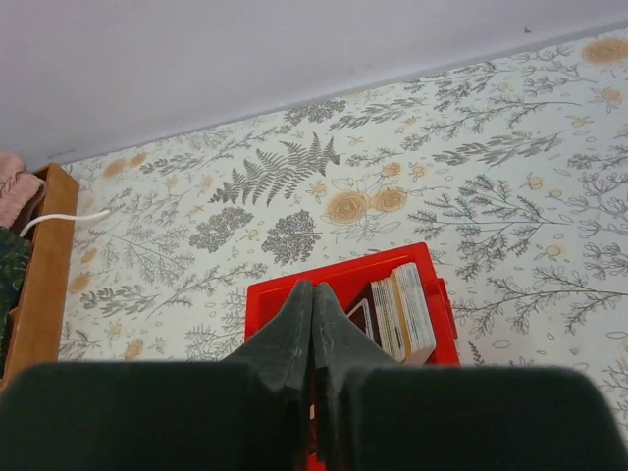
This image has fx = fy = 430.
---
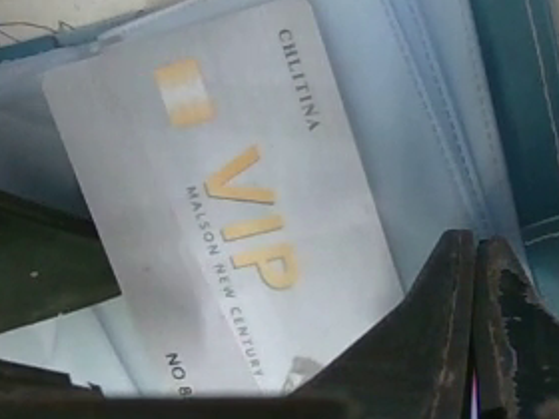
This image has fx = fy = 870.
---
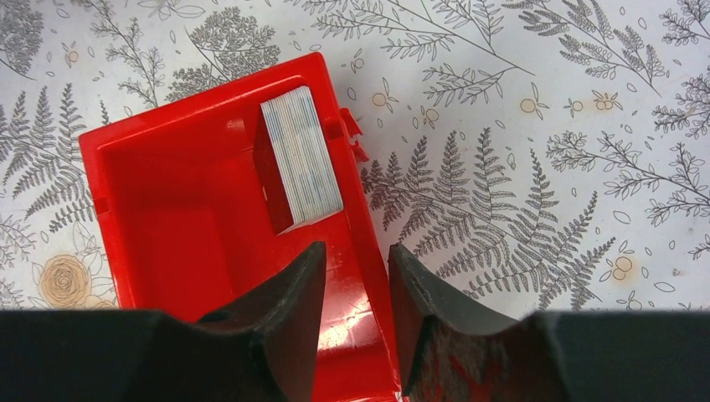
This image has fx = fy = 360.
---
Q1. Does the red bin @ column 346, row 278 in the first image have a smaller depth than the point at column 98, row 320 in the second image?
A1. No

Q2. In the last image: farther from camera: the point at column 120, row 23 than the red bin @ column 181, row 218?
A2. Yes

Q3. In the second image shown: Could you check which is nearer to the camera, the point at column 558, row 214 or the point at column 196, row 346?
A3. The point at column 558, row 214

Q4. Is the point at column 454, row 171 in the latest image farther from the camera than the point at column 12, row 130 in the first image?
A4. No

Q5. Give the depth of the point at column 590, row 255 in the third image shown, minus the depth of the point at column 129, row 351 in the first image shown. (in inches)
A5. -7.3 inches

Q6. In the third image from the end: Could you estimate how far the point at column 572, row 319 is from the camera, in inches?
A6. ~10.7 inches

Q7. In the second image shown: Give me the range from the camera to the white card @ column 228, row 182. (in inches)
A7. ~6.4 inches

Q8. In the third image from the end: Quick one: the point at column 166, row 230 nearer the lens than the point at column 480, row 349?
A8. No

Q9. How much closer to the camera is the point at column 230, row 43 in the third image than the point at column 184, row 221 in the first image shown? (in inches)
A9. 9.5 inches

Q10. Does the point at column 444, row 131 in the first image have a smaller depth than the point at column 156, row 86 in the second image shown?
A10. No

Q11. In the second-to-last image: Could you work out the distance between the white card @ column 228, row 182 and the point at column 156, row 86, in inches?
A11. ~0.8 inches

